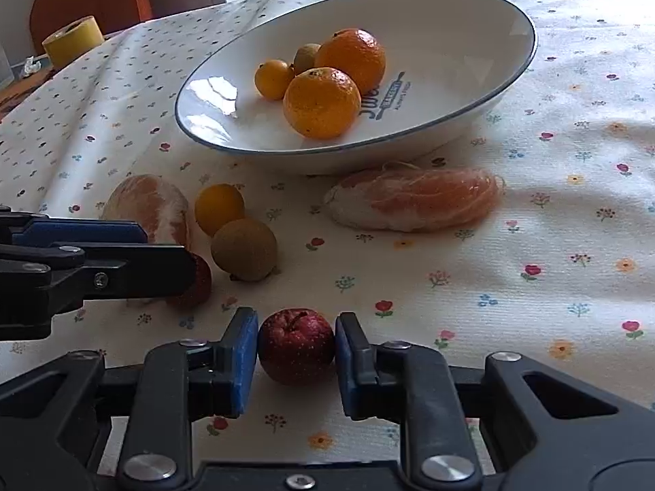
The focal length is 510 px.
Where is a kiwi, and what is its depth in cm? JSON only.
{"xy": [245, 245], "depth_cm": 20.2}
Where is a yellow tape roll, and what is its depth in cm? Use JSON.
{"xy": [79, 37], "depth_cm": 59.1}
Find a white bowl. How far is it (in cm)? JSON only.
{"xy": [456, 46], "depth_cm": 29.4}
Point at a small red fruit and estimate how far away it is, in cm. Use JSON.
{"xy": [294, 338], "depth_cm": 12.8}
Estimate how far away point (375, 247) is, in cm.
20.3
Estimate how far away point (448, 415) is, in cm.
6.9
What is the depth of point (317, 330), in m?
0.130
